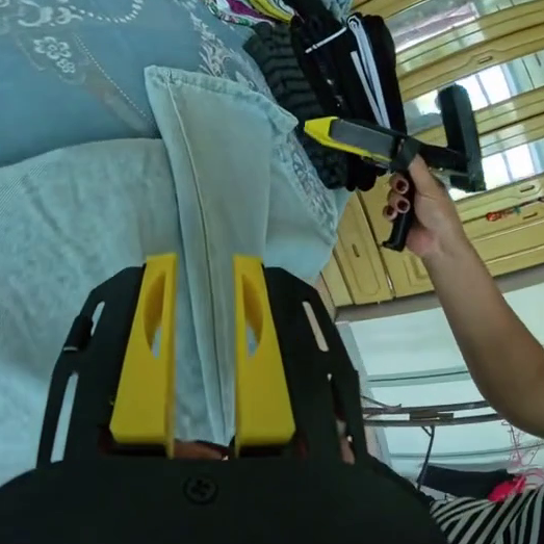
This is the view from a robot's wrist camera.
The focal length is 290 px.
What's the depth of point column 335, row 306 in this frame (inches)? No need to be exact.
94

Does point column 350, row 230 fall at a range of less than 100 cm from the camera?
No.

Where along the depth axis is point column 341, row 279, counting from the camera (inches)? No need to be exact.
87

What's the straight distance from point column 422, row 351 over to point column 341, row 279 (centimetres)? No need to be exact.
85

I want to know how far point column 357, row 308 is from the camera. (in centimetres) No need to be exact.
230

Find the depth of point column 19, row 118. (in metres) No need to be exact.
0.17

